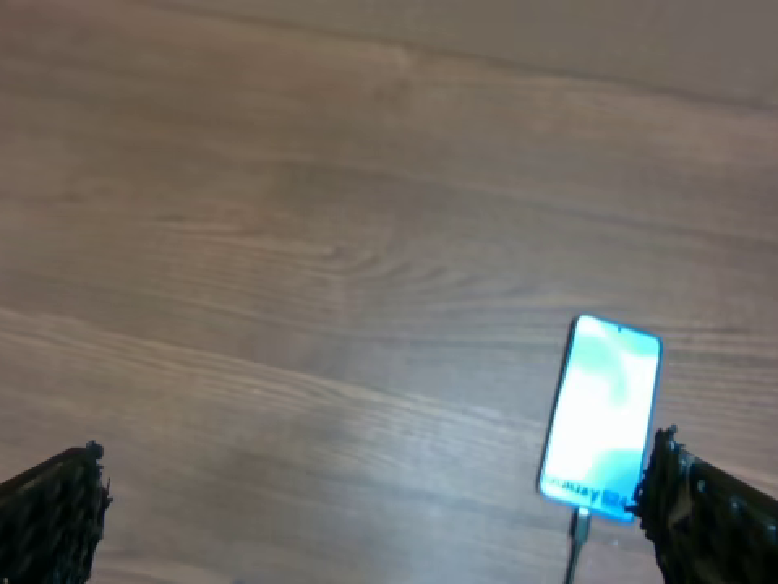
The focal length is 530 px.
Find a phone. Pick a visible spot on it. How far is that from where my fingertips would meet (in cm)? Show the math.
Where the fingertips would meet: at (354, 479), depth ≈ 9.5 cm
Phone: at (590, 476), depth ≈ 41.4 cm
Ahead = object depth − fingertip depth = 41.4 − 9.5 = 31.9 cm
Right of the fingertips ≈ 18.3 cm
Down from the fingertips ≈ 11.1 cm
Straight-line distance = √(ahead² + right² + down²) = √(31.9² + 18.3² + 11.1²) = 38.4 cm
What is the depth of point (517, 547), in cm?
40.1
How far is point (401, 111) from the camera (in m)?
0.549
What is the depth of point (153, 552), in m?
0.399
